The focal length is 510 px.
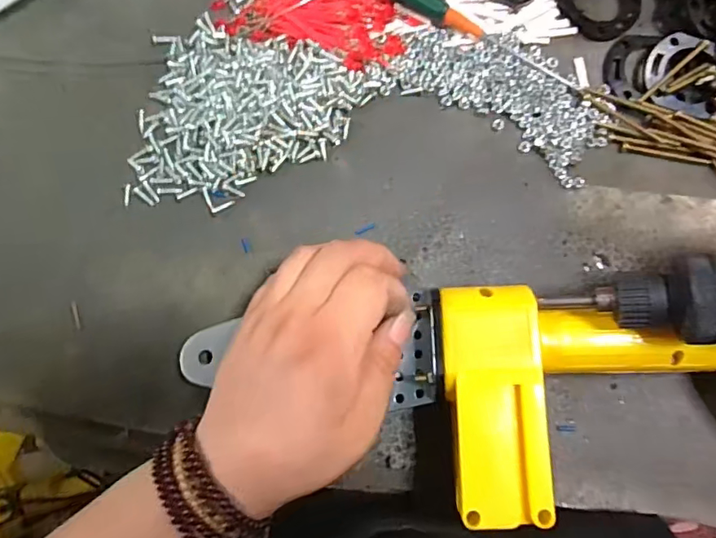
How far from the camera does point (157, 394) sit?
0.299 meters

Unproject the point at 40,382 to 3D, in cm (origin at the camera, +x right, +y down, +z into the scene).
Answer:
(-17.4, 6.2, 29.8)

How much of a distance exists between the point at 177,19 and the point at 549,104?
0.811ft

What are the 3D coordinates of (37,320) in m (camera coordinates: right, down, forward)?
(-0.182, 0.029, 0.308)

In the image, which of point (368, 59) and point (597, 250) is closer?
point (597, 250)

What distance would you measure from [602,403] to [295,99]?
0.256 m

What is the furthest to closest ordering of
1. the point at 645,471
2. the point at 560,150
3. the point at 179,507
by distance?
the point at 560,150
the point at 645,471
the point at 179,507

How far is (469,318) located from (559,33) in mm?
209

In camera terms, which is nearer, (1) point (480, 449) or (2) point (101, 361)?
(1) point (480, 449)

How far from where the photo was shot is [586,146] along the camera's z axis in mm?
312

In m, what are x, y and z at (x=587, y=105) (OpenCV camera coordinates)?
(0.149, -0.105, 0.316)

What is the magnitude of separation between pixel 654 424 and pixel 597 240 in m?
0.110

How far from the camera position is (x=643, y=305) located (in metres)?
0.225

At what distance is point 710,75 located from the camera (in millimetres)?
307

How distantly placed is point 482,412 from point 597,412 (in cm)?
9.1

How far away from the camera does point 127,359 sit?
0.304 metres

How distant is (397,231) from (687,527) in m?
0.217

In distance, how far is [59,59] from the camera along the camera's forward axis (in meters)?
0.337

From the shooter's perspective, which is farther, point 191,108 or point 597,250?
point 191,108

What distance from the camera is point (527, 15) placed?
0.327 meters

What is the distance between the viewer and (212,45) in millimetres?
335

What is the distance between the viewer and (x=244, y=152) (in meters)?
0.315

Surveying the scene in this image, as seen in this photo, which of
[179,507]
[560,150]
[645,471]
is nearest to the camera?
[179,507]
